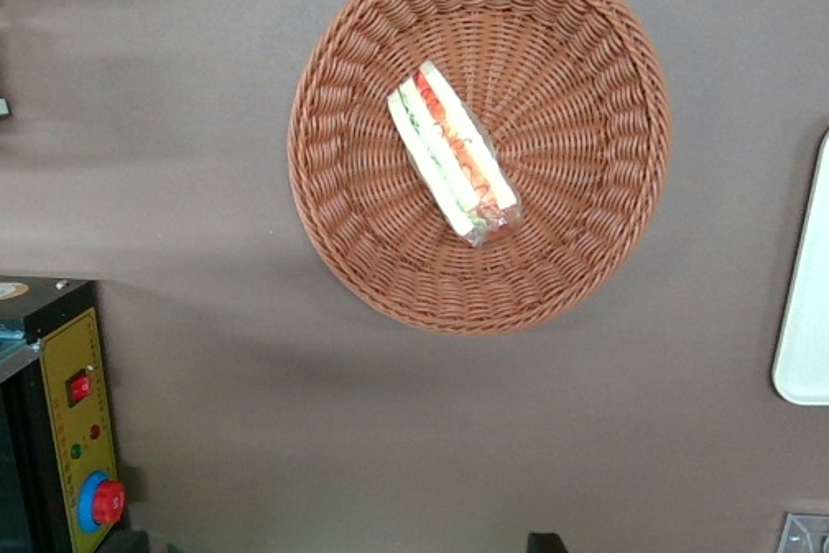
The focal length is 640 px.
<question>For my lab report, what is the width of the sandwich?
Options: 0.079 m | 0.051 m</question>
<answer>0.051 m</answer>
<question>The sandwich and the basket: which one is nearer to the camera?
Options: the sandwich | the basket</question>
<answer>the sandwich</answer>
